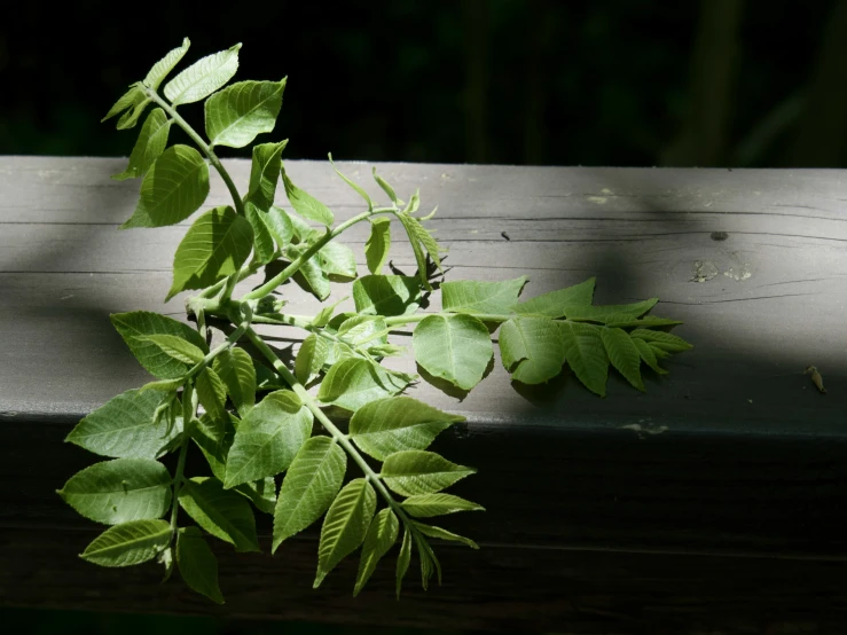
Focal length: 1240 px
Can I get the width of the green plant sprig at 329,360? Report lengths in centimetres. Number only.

22.3

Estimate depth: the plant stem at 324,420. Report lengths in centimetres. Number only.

50.6

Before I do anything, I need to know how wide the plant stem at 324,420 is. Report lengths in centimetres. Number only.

0.3

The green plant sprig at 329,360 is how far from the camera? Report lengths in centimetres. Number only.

54.1

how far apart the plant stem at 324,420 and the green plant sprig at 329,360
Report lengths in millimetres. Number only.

42

